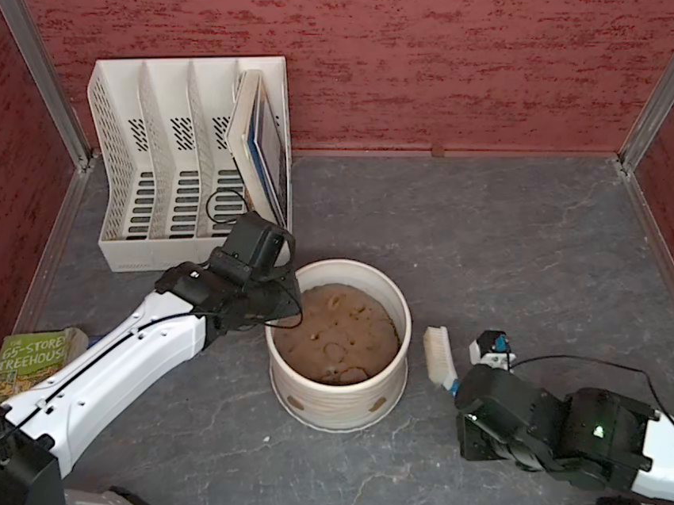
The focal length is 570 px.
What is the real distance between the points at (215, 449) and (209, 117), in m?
0.589
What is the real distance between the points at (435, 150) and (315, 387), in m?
0.688
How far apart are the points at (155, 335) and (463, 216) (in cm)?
74.7
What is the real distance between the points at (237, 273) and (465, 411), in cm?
28.0
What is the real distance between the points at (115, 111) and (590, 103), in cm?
93.8
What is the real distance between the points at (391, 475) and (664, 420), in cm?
42.8
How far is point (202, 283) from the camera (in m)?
0.591
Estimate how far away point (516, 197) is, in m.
1.170
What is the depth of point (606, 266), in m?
1.065
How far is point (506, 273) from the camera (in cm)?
105.3
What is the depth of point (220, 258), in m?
0.644
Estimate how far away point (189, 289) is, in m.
0.581
